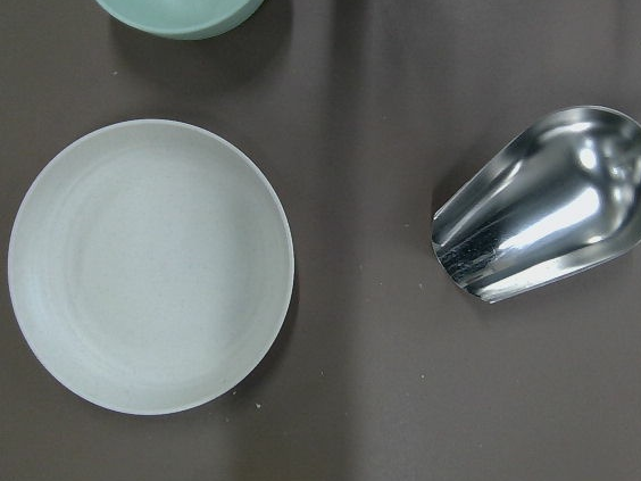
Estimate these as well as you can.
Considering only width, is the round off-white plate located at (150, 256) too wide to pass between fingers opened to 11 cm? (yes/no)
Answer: Yes.
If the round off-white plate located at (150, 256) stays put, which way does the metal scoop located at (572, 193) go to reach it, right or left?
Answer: Left.
